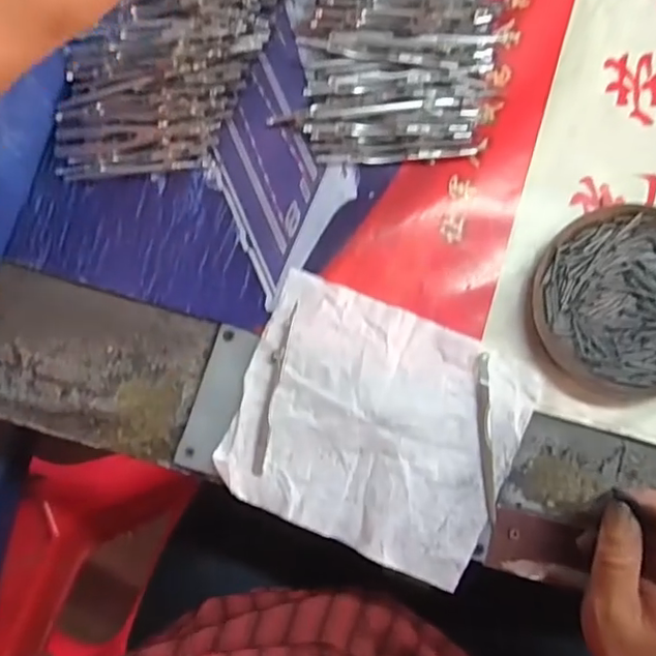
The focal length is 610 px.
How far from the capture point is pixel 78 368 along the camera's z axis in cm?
40.9

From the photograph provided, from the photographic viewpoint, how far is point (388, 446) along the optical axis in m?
0.369

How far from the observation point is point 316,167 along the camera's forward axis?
16.37 inches

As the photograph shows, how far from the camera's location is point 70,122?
1.398 feet

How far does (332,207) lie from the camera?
16.13 inches

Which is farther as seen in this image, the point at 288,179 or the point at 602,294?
the point at 288,179

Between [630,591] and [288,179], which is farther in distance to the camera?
[288,179]

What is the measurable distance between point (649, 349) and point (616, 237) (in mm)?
73

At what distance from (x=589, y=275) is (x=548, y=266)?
2.6cm

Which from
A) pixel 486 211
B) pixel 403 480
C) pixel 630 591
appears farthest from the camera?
pixel 486 211

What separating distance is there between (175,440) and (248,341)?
8.0cm

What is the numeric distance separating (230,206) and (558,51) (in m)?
0.243

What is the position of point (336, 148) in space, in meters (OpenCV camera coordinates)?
(0.006, -0.120, 0.418)

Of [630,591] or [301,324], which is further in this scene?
[301,324]

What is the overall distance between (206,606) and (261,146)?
1.163 feet

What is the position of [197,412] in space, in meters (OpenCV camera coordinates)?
(-0.084, 0.055, 0.389)

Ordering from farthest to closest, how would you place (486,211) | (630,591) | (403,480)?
(486,211)
(403,480)
(630,591)

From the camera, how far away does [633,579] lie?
0.978 feet

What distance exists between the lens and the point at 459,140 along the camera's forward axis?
0.402 meters

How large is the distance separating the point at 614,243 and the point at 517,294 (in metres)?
0.066

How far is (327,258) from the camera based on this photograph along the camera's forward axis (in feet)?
1.318

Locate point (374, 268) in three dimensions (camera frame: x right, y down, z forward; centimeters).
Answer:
(3.0, -3.8, 39.8)

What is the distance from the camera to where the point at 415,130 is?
399 millimetres
